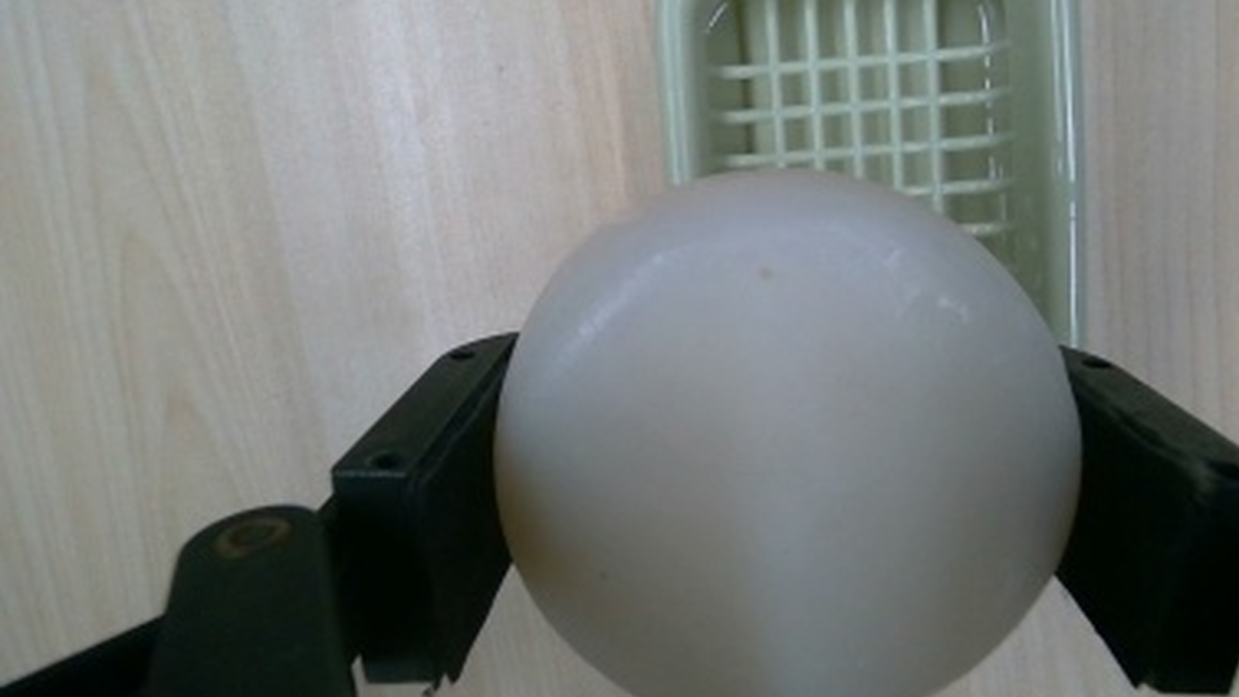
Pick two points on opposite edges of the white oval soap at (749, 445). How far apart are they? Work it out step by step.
Actual size: about 6.3 cm
Edges: (497, 445), (1079, 445)
Size in the image = 1079 - 497 = 582 px
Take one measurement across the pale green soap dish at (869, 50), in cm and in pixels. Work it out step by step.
Actual size: about 8.0 cm
Edges: (668, 138), (1076, 138)
Size in the image = 1076 - 668 = 408 px
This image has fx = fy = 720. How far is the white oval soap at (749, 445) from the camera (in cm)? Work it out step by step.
Distance = focal length * actual size / size in the image = 720 * 6.3 / 582 = 7.8 cm
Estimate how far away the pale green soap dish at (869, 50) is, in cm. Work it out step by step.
Distance = focal length * actual size / size in the image = 720 * 8.0 / 408 = 14.1 cm
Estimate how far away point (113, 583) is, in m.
0.192
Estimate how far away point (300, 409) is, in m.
0.186
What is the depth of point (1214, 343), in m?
0.183
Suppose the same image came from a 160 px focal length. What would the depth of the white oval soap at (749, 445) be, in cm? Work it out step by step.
Distance = focal length * actual size / size in the image = 160 * 6.3 / 582 = 1.7 cm
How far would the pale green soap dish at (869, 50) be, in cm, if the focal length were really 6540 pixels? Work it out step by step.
Distance = focal length * actual size / size in the image = 6540 * 8.0 / 408 = 128.2 cm
